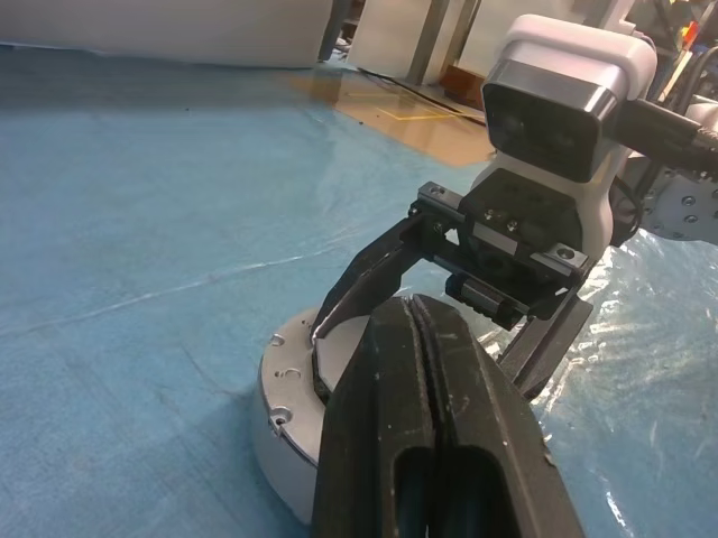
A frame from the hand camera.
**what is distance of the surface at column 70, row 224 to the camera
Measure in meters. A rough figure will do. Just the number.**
0.25

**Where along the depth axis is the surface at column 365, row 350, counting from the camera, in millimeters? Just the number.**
76

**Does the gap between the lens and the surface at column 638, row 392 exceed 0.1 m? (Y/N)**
Y.

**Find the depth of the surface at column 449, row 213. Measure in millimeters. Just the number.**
179

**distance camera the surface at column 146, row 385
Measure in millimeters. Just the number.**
170

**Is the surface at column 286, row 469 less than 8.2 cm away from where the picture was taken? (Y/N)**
N.

